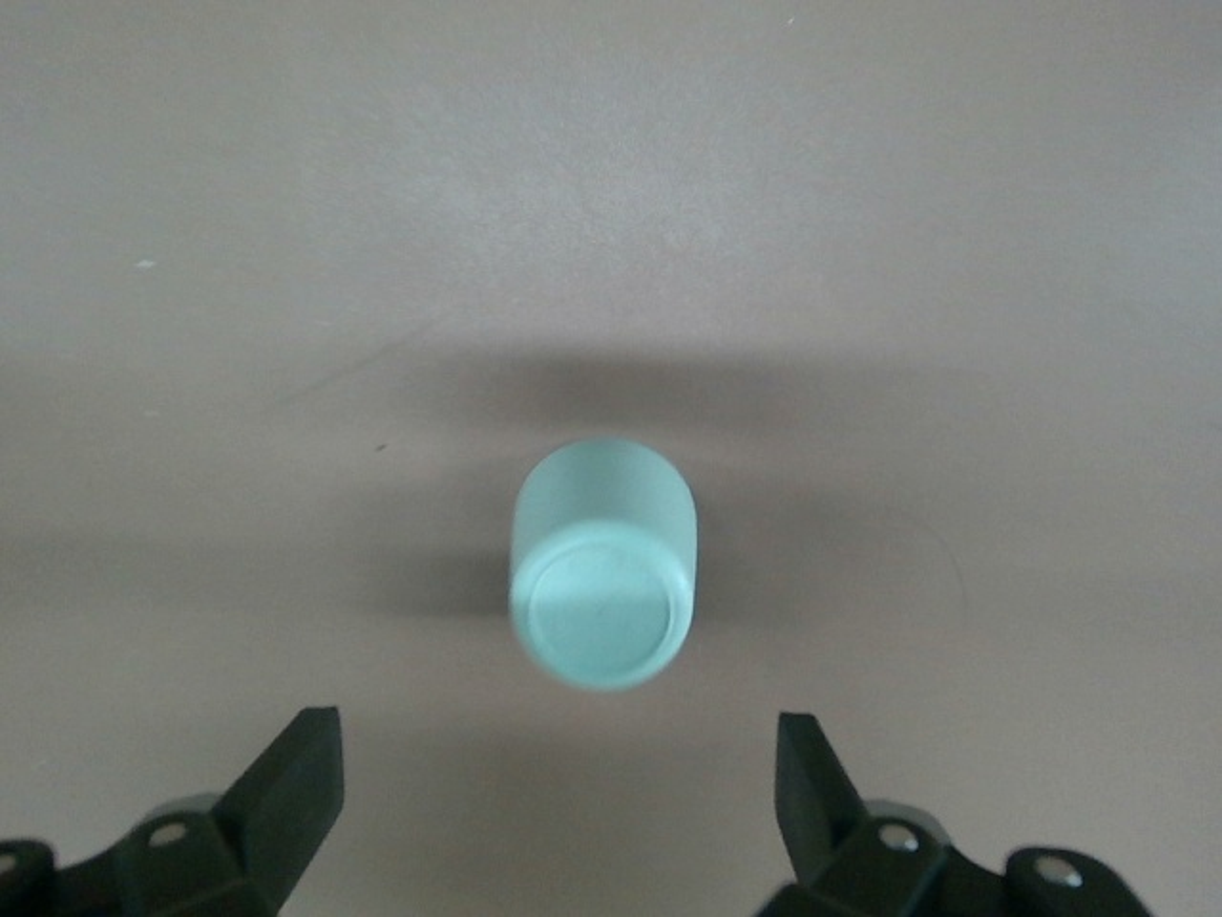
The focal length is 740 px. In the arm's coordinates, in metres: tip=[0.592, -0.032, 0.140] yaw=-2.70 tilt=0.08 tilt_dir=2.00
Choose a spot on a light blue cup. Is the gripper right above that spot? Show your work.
Light blue cup: pixel (604, 516)
Going straight down, the gripper lands at: (578, 618)
Gap right in the image ≈ 0.008 m
Gap up in the image ≈ 0.029 m
Image right, in the arm's axes = (cos(yaw), sin(yaw)) = (cos(-2.70), sin(-2.70)) = (-0.904, -0.427)
Image up, in the arm's axes = (-sin(yaw), cos(yaw)) = (0.427, -0.904)
Move = gap right · image right + gap up · image up = 0.008 · (-0.904, -0.427) + 0.029 · (0.427, -0.904) = (0.005, -0.030) m
Goal = tip + move = (0.592, -0.032) + (0.005, -0.030) = (0.597, -0.062) m
Length of the move = √(0.005² + (-0.030)²) = 0.030 m
Lined up (within 0.02 m)? 0.030 ≥ 0.02, so no
